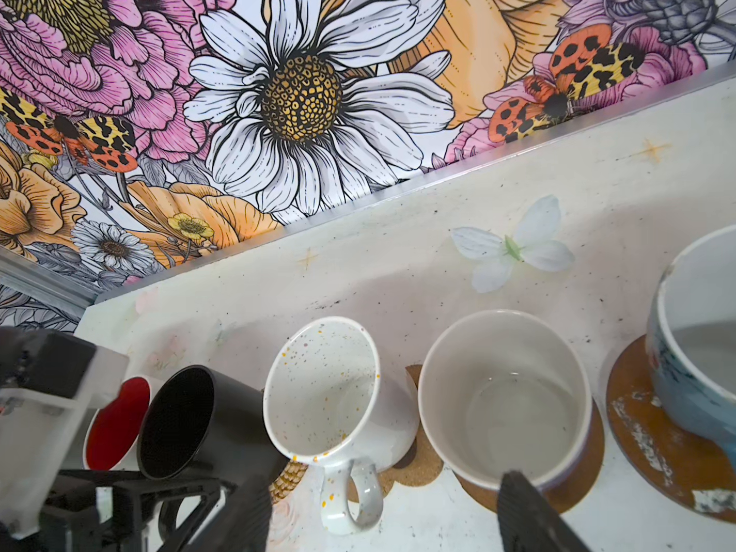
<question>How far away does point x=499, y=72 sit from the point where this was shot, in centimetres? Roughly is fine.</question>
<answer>36 cm.</answer>
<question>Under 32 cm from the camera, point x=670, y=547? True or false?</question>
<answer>True.</answer>
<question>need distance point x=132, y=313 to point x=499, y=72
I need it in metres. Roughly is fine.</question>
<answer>0.64 m.</answer>
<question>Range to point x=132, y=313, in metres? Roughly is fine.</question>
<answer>0.60 m.</answer>
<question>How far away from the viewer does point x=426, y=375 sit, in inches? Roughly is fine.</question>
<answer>8 in.</answer>
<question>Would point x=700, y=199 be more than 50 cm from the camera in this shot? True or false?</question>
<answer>False.</answer>
